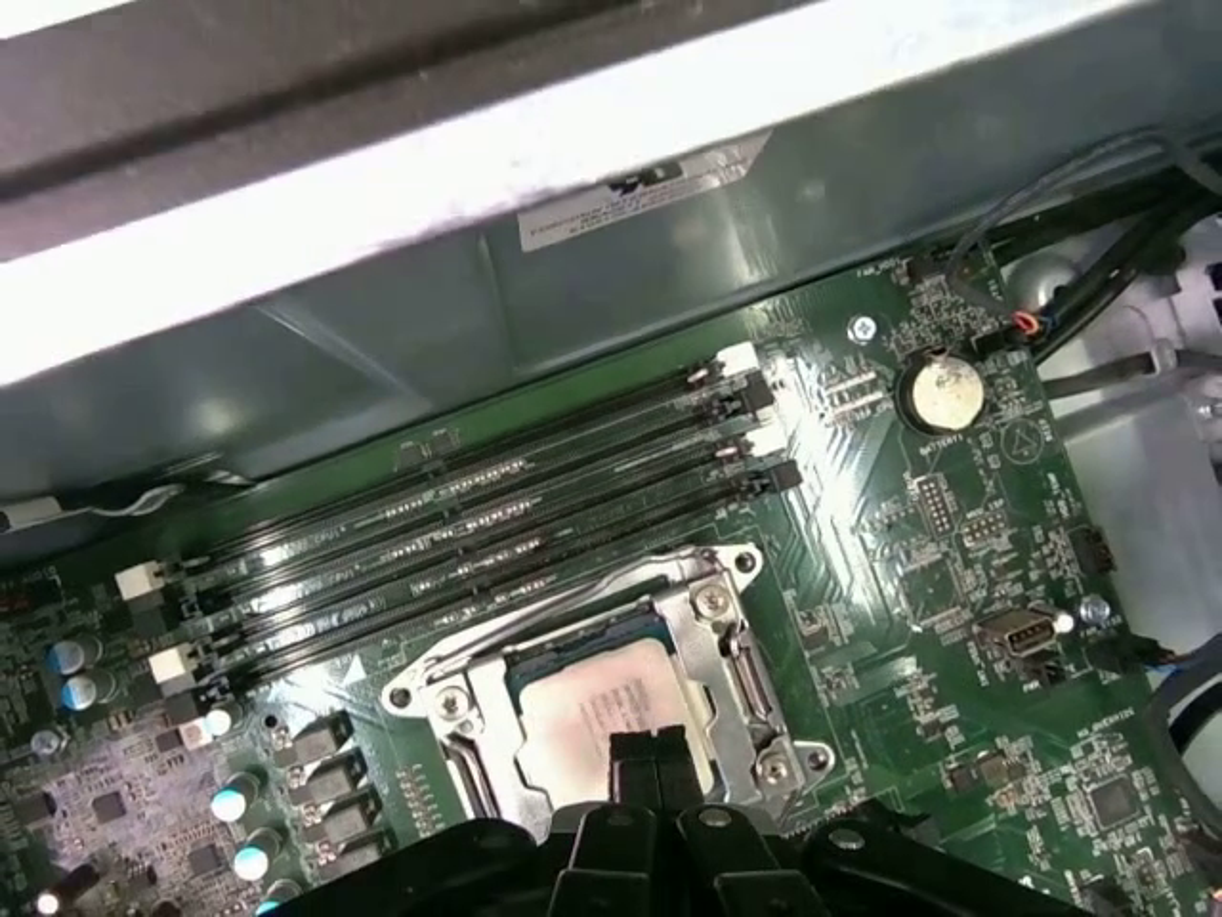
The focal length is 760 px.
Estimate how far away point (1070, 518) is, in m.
0.208
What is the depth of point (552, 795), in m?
0.187
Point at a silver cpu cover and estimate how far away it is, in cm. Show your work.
Pixel: (642, 650)
Edge pixels: (451, 767), (762, 670)
Size in the image = √((762 − 451)² + (767 − 670)²) = 326 px
Actual size ≈ 8.2 cm
Depth = focal length × actual size / size in the image = 760 × 8.2 / 326 = 19.1 cm
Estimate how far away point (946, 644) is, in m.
0.203
